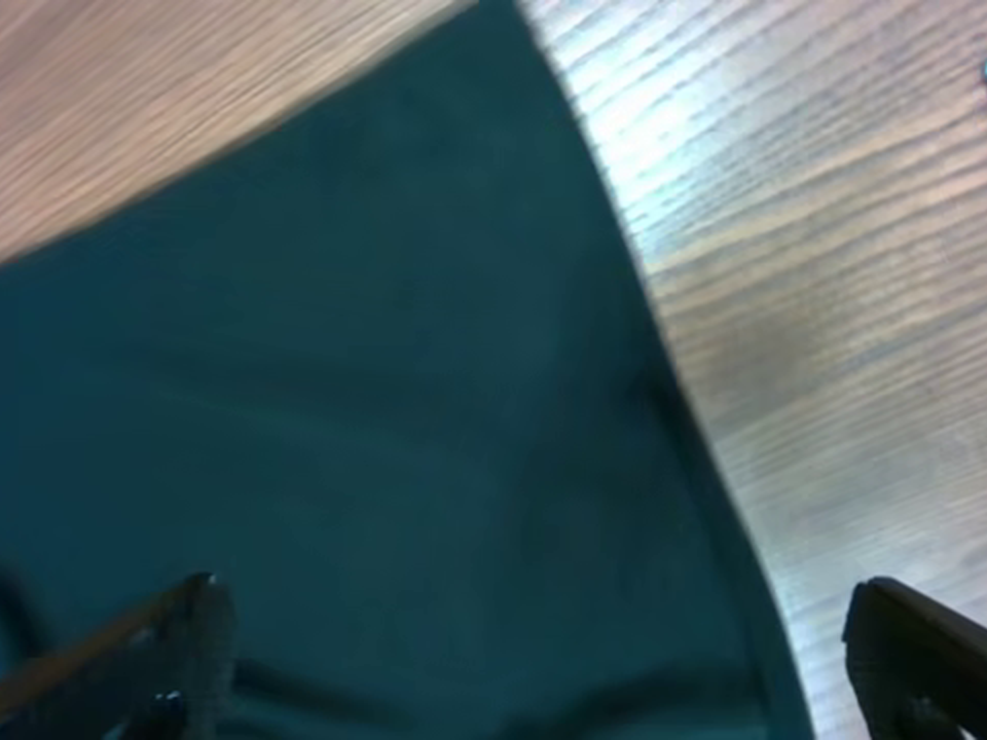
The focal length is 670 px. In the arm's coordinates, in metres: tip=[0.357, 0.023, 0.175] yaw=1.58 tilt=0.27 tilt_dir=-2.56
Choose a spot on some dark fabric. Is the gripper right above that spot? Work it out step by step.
Dark fabric: pixel (309, 387)
Going straight down, the gripper lands at: (609, 364)
Offset right in the picture ≈ -0.134 m
Offset up in the picture ≈ -0.016 m
Picture right, in the arm's axes = (cos(yaw), sin(yaw)) = (cos(1.58), sin(1.58)) = (-0.009, 1.000)
Picture up, in the arm's axes = (-sin(yaw), cos(yaw)) = (-1.000, -0.009)
Move = offset right × picture right + offset up × picture up = -0.134 × (-0.009, 1.000) + (-0.016) × (-1.000, -0.009) = (0.017, -0.134) m
Goal = tip + move = (0.357, 0.023) + (0.017, -0.134) = (0.374, -0.111) m
Length of the move = √(0.017² + (-0.134)²) = 0.135 m
Lined up (within 0.02 m)? 0.135 ≥ 0.02, so no
